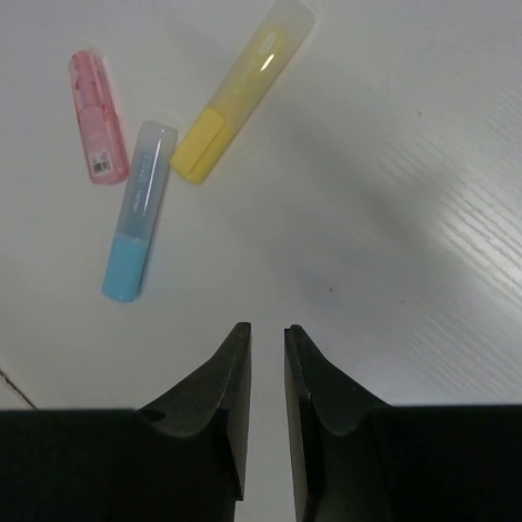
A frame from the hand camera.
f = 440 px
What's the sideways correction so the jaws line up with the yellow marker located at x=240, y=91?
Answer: Approximately 0.015 metres left.
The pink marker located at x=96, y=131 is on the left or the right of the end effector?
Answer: My answer: left.
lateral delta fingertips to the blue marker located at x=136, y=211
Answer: 0.084 metres left, more or less.
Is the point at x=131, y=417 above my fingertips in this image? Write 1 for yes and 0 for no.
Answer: 0.
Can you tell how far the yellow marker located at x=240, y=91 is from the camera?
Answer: 0.246 metres or so.
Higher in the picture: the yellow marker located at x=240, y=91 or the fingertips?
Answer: The yellow marker located at x=240, y=91 is higher in the picture.
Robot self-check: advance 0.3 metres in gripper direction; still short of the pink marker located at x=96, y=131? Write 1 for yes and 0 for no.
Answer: 0
